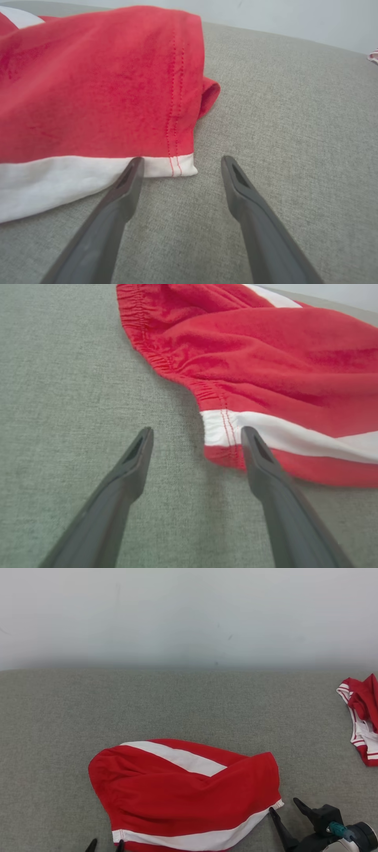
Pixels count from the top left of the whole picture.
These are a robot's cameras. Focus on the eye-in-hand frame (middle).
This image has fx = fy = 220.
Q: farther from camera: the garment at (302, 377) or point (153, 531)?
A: the garment at (302, 377)
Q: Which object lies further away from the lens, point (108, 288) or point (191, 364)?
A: point (108, 288)
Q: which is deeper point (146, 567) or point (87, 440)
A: point (87, 440)
